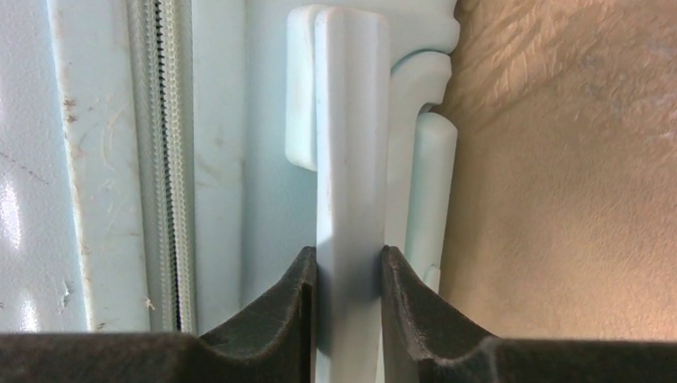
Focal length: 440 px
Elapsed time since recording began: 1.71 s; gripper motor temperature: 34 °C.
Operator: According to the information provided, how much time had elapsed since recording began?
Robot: The elapsed time since recording began was 1.71 s.
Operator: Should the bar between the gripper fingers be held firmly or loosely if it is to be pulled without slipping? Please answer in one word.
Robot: Firmly
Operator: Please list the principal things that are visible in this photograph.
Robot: A pale handle, a scuffed pale teal body, a ridged strip, two dark gripper fingers and a brown surface are visible.
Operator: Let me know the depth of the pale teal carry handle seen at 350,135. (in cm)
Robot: 13.0
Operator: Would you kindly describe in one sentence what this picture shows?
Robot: Two dark gripper fingers are positioned around a pale bar-shaped handle on a scuffed, pale teal object, with a brown surface to the right.
